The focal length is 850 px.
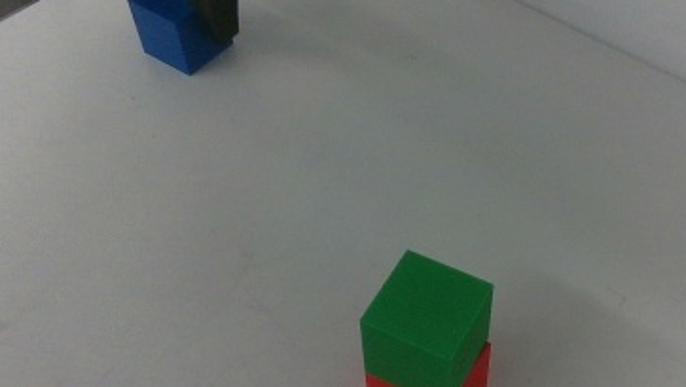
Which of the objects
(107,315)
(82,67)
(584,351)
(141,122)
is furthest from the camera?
(82,67)

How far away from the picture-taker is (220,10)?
0.67 metres

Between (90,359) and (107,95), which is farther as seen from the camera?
(107,95)

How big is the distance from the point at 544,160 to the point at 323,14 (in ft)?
0.80

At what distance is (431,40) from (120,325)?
34.1cm

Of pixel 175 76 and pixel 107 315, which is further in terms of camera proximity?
pixel 175 76

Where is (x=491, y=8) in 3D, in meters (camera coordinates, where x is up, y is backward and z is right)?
(0.160, -0.740, 0.129)

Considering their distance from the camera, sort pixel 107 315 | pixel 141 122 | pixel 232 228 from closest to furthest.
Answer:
pixel 107 315 → pixel 232 228 → pixel 141 122

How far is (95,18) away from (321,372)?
1.317ft

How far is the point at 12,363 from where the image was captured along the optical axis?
52.7cm

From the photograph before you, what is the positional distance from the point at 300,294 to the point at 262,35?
270 millimetres

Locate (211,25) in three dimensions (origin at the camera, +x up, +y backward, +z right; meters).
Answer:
(0.128, -0.675, -0.100)

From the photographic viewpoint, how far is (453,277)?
0.42 metres

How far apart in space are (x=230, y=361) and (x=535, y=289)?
195mm

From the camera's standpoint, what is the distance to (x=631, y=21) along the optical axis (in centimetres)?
66.8

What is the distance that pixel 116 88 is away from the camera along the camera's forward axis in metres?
0.69

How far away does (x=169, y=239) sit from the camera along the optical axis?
1.914 ft

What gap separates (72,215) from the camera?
23.73 inches

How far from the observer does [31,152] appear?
0.65 meters

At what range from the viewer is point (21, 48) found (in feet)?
2.39

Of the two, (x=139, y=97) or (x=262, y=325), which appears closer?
(x=262, y=325)

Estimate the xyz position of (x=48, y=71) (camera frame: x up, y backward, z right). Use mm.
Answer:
(96, -707, -230)

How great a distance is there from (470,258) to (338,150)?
0.14 m
